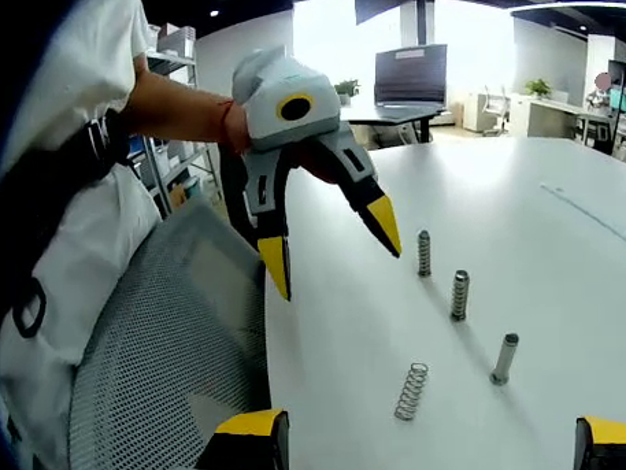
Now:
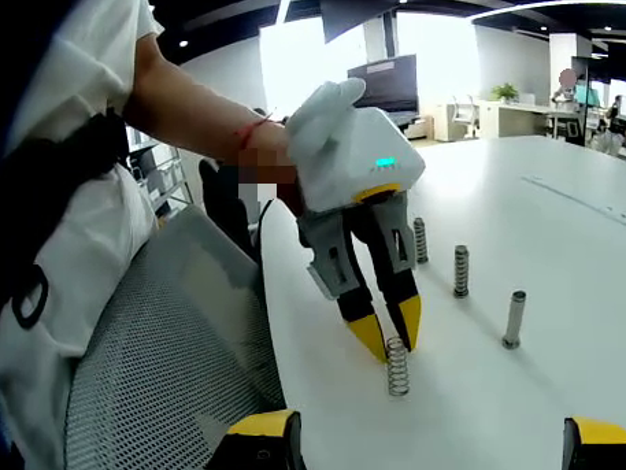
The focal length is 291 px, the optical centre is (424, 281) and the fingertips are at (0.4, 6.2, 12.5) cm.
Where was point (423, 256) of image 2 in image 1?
[426, 270]
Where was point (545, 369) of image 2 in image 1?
[532, 411]
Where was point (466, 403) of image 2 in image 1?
[447, 436]
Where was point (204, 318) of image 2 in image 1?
[205, 306]
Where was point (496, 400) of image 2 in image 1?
[476, 437]
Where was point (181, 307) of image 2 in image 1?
[181, 299]
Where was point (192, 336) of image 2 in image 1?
[191, 326]
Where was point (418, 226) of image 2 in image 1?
[423, 240]
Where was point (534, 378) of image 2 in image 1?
[520, 420]
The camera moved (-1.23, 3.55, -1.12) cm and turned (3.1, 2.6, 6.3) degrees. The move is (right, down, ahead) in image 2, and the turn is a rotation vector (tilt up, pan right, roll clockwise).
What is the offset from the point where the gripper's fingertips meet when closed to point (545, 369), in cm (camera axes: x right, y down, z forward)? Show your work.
Match in image 1: (532, 411)
Lens distortion: too large to triangulate
Depth ~ 22.6 cm
Right of the camera ~ 10.4 cm
Down from the camera ~ 7.5 cm
From the fingertips = (right, down, depth) - fingertips = (10.4, 7.5, 22.6) - (0.4, 6.2, 12.5) = (10.0, 1.3, 10.1) cm
If I closed now, would that point be between the fingertips? no
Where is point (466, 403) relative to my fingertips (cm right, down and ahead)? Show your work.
Match in image 1: (447, 436)
Lens distortion: too large to triangulate
Depth ~ 20.9 cm
Right of the camera ~ 3.2 cm
Down from the camera ~ 9.4 cm
From the fingertips = (right, down, depth) - fingertips = (3.2, 9.4, 20.9) - (0.4, 6.2, 12.5) = (2.8, 3.2, 8.4) cm
If I closed now, would that point be between the fingertips? no
